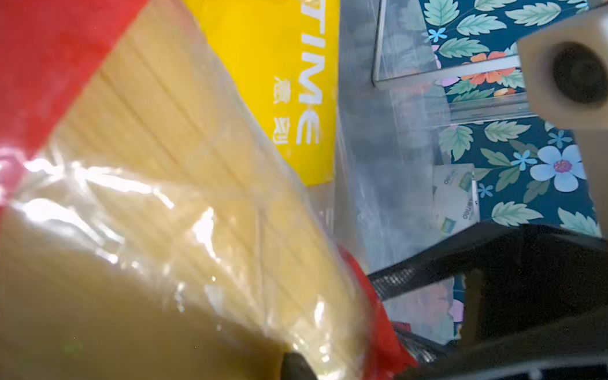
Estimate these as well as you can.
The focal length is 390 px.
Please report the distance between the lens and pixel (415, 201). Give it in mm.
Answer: 530 millimetres
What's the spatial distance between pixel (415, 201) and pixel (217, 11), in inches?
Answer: 17.7 inches
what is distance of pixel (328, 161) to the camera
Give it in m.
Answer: 0.166 metres
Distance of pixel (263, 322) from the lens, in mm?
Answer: 87 millimetres
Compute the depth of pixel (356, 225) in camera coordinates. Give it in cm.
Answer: 32.5 centimetres
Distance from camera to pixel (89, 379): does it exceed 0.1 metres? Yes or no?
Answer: no
